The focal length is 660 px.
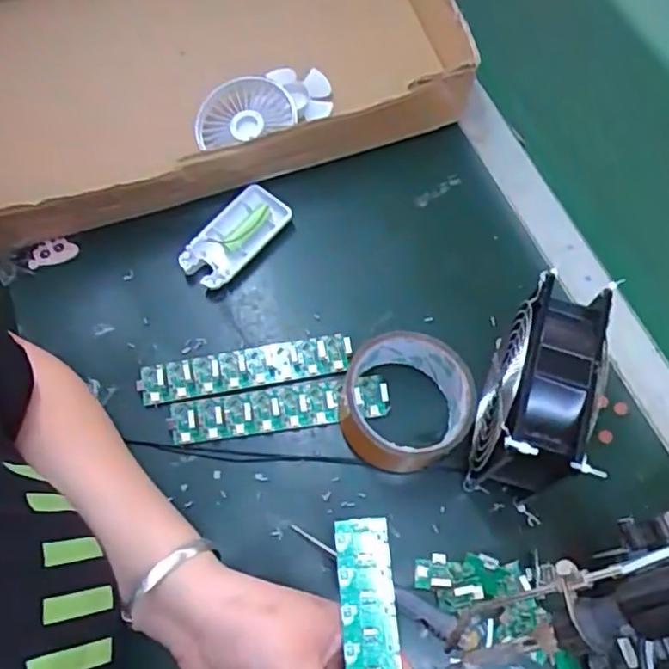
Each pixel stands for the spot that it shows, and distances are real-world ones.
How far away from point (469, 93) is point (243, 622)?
0.444 m

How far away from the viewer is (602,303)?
400 millimetres

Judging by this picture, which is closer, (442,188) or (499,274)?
(499,274)

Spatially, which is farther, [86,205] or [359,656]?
[86,205]

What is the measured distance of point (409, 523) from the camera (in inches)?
17.85

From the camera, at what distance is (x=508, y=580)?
428 mm

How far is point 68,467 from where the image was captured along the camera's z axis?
1.301ft

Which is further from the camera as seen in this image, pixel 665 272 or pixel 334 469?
pixel 665 272

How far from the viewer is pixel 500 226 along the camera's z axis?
536 millimetres

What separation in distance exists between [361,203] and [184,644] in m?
0.353

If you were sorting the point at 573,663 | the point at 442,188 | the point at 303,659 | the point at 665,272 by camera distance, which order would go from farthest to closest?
the point at 665,272 > the point at 442,188 > the point at 573,663 > the point at 303,659

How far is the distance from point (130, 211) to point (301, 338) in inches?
6.78

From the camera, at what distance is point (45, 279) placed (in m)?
0.523

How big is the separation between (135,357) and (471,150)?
0.331 meters

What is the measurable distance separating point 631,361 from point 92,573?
38.5 centimetres

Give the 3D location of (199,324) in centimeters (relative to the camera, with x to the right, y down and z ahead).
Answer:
(-10.4, -0.8, 50.7)

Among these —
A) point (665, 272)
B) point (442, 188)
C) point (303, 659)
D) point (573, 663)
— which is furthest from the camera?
point (665, 272)

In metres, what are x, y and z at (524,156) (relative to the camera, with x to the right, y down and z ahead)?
(0.165, -0.154, 0.568)

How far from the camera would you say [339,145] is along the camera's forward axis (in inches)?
21.42

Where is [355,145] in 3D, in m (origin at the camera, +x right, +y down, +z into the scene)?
(0.018, -0.160, 0.554)

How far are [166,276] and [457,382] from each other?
0.242 metres

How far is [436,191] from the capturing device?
0.553 meters

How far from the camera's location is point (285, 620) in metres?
0.347
